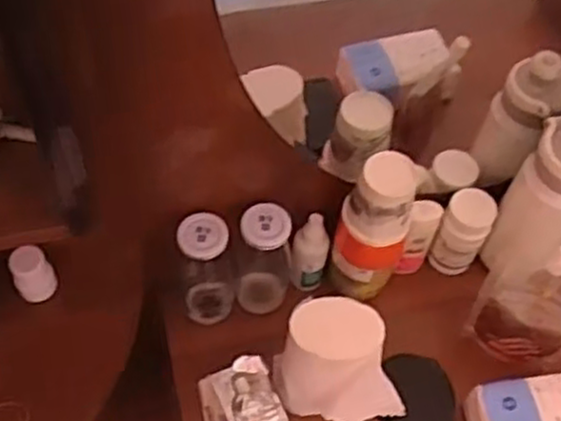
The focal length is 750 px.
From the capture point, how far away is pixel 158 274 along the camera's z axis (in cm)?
77.3

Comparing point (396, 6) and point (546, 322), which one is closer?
point (546, 322)

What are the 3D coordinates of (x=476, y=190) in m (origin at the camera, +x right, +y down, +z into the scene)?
(0.211, -0.022, 0.817)

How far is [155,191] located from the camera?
0.736 metres

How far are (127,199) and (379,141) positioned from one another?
0.836ft

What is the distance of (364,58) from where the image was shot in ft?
3.310

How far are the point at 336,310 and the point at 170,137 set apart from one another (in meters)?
0.226

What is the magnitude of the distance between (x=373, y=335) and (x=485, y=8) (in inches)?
27.10

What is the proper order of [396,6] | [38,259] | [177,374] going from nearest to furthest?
[38,259] < [177,374] < [396,6]

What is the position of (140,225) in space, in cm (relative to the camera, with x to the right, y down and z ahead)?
(-14.0, 1.5, 74.6)

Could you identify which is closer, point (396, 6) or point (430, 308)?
point (430, 308)

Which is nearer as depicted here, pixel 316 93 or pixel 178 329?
pixel 178 329

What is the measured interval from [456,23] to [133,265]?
27.52 inches

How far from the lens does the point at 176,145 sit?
718 mm

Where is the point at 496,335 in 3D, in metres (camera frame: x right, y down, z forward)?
(0.228, 0.132, 0.798)

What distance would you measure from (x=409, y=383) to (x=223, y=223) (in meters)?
0.259

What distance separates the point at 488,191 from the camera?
0.840 meters

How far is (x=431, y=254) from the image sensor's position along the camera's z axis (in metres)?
0.888

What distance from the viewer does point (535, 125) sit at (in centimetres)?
78.4

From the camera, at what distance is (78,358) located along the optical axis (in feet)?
2.505

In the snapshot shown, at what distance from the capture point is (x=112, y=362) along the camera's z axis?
771 mm

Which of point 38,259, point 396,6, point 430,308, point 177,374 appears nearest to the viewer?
point 38,259

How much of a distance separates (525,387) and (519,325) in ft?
0.201
